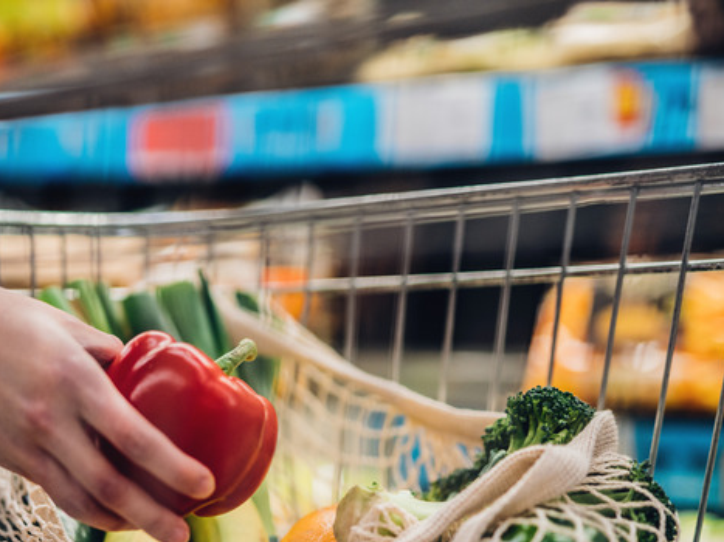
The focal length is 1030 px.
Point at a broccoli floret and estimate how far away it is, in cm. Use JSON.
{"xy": [520, 434], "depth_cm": 53.9}
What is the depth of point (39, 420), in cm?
40.8
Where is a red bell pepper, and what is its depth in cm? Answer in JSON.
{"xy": [197, 418], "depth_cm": 50.9}
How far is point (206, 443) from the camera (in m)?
0.511
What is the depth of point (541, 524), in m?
0.434
